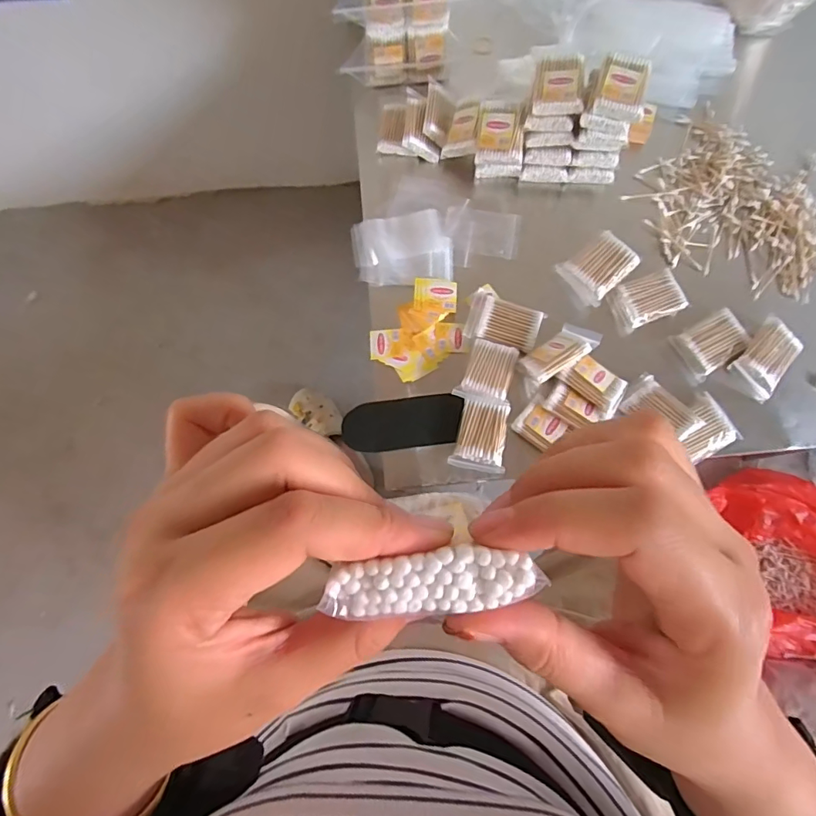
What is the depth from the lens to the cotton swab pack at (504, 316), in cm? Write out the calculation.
Edges: (469, 310), (538, 333)
Actual size across the view ≈ 9.1 cm
Size in the image = sqrt((538 - 469)^2 + (333 - 310)^2) = 73 px
Focal length ≈ 490 px
Distance from the camera = focal length * actual size / size in the image = 490 * 9.1 / 73 = 61.1 cm
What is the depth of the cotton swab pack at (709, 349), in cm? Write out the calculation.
Edges: (683, 363), (742, 325)
Actual size across the view ≈ 8.7 cm
Size in the image = sqrt((742 - 683)^2 + (363 - 325)^2) = 70 px
Distance from the camera = focal length * actual size / size in the image = 490 * 8.7 / 70 = 60.9 cm
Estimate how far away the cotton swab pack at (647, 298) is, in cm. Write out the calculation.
Edges: (612, 315), (680, 286)
Actual size across the view ≈ 9.3 cm
Size in the image = sqrt((680 - 612)^2 + (315 - 286)^2) = 74 px
Distance from the camera = focal length * actual size / size in the image = 490 * 9.3 / 74 = 61.6 cm
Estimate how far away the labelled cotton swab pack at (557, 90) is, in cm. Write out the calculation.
Edges: (557, 58), (557, 116)
Actual size across the view ≈ 7.0 cm
Size in the image = 116 - 58 = 58 px
Distance from the camera = focal length * actual size / size in the image = 490 * 7.0 / 58 = 59.1 cm
